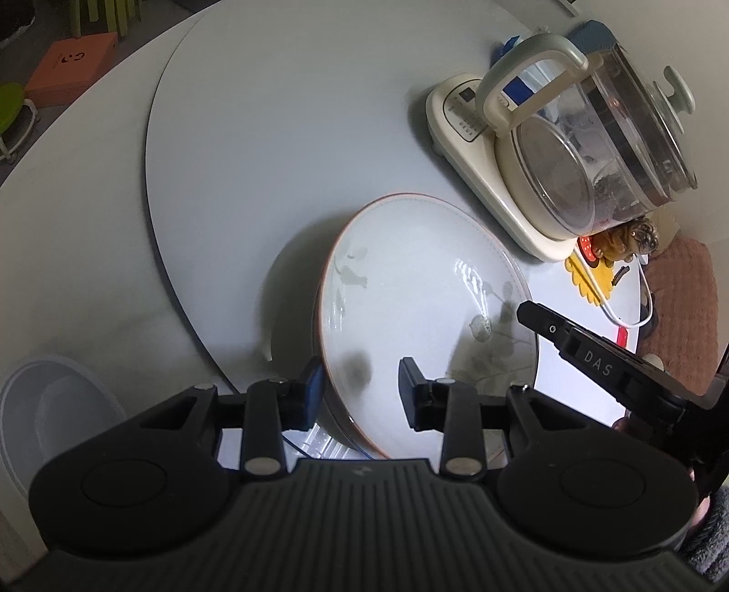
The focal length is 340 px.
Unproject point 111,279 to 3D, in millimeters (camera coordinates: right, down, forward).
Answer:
(-184, -4, 199)

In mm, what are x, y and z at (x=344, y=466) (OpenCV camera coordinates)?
(-4, 35, 61)

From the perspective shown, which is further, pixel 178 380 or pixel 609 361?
pixel 178 380

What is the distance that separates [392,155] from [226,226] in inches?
6.45

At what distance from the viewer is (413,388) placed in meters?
0.122

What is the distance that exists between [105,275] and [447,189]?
1.008 ft

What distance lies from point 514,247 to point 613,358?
213 millimetres

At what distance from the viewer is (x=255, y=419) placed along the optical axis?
0.259 ft

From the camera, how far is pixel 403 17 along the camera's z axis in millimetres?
390

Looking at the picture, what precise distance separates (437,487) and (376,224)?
174 mm

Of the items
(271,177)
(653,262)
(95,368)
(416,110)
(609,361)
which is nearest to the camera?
(609,361)

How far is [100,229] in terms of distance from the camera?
0.659ft

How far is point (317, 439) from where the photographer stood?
21.9cm

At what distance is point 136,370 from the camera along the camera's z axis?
0.195 meters

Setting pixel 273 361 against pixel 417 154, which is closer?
pixel 273 361

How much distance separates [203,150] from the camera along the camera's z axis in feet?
0.751

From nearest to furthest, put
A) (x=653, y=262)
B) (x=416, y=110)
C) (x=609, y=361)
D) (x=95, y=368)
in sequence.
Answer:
(x=609, y=361), (x=95, y=368), (x=416, y=110), (x=653, y=262)

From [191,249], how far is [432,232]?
166 mm

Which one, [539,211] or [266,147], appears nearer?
[266,147]

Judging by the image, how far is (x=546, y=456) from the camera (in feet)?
0.190

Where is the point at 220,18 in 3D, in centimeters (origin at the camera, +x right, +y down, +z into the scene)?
(-15.6, -28.8, 26.1)

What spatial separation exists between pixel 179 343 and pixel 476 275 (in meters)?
0.220

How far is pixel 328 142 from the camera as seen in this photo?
0.276 metres
